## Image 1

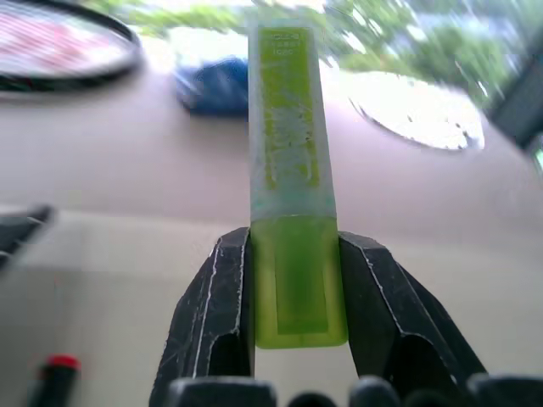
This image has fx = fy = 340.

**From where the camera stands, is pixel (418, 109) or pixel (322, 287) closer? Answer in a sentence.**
That's pixel (322, 287).

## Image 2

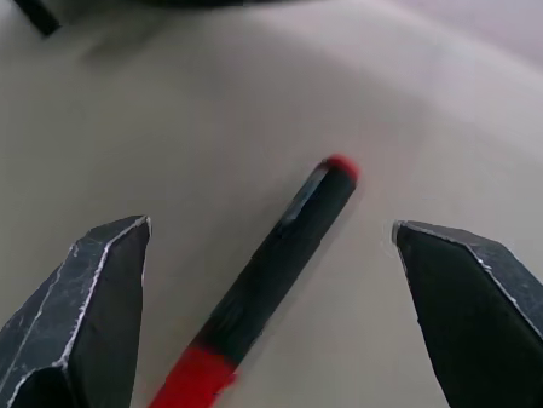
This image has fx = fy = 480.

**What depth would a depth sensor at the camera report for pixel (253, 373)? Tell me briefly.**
16.2 centimeters or so.

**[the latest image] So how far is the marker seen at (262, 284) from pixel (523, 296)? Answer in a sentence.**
I get 10.5 centimeters.

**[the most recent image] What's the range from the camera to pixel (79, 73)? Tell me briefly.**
20.6 centimeters, roughly.

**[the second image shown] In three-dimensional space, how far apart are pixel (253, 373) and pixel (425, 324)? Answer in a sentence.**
I'd say 8.4 centimeters.

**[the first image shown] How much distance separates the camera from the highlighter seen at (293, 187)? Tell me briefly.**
About 9.3 centimeters from the camera.

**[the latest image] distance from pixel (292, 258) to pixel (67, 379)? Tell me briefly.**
Estimated: 11.8 centimeters.

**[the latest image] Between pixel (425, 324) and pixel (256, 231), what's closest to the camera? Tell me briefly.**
Going with pixel (425, 324).

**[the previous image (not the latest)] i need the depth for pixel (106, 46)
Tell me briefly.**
Estimated at 38.2 centimeters.

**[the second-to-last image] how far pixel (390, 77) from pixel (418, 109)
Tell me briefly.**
Roughly 8.7 centimeters in a straight line.

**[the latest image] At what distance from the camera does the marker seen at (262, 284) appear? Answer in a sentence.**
The marker seen at (262, 284) sits about 16.7 centimeters away.

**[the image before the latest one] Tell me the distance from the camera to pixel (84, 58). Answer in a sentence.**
It's 35.3 centimeters away.

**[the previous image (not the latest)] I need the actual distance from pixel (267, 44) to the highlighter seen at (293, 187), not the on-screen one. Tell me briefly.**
About 5.3 centimeters.

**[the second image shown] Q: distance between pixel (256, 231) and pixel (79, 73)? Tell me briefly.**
Somewhere around 10.9 centimeters.

